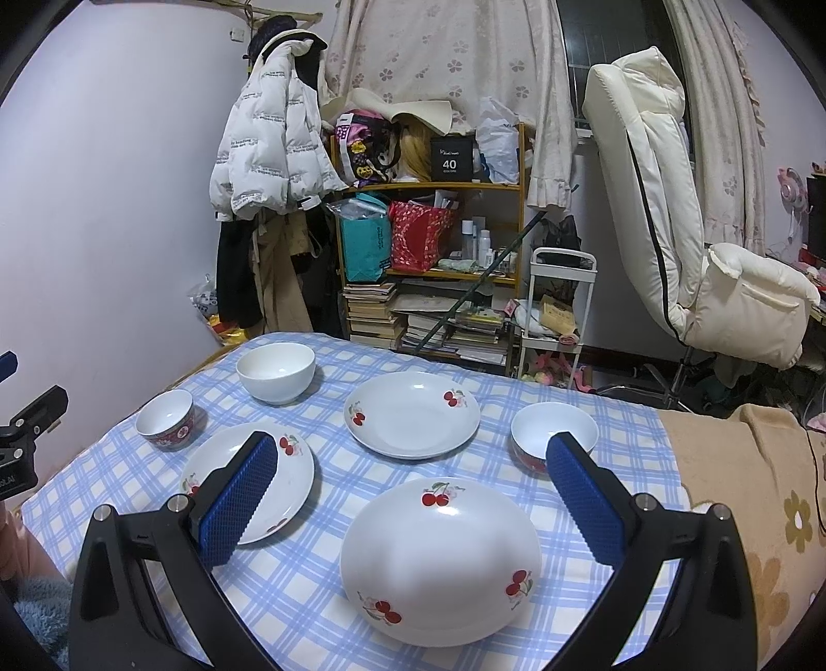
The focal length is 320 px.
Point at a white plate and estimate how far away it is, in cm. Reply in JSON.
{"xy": [411, 413], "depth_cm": 46.2}
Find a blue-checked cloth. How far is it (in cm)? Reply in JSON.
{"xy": [282, 583], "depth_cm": 22.8}
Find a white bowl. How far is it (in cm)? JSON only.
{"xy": [262, 366], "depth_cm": 52.3}
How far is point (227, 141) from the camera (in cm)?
75.9
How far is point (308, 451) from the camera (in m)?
0.362
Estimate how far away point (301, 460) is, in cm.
36.2
